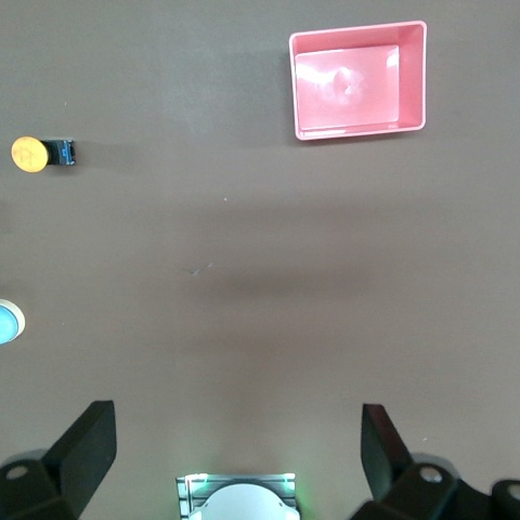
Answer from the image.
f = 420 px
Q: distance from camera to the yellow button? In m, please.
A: 0.462
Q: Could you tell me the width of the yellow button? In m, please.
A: 0.038
